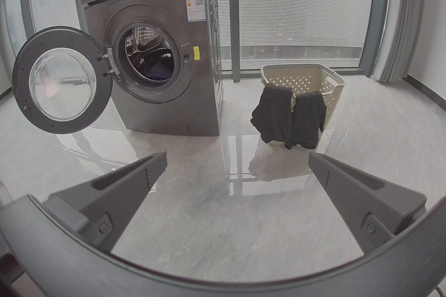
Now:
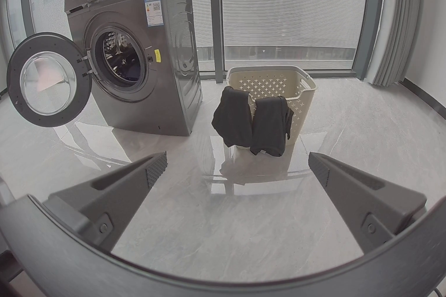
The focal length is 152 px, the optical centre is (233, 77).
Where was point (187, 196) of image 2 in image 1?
[229, 197]
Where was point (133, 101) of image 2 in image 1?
[160, 102]
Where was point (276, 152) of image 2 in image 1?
[311, 145]
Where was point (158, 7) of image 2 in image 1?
[201, 2]
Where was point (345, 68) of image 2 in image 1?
[351, 66]
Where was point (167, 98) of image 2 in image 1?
[200, 97]
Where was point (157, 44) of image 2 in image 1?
[197, 40]
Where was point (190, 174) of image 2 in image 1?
[228, 174]
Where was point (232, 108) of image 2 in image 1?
[275, 104]
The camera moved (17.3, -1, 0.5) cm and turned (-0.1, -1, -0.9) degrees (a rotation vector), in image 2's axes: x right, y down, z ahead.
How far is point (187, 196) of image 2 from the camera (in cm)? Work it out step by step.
In image 1: (229, 197)
Lens distortion: too large to triangulate
Depth by eye ≈ 50.5 cm
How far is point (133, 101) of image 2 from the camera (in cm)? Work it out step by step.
In image 1: (160, 102)
Lens distortion: too large to triangulate
Depth by eye ≈ 69.3 cm
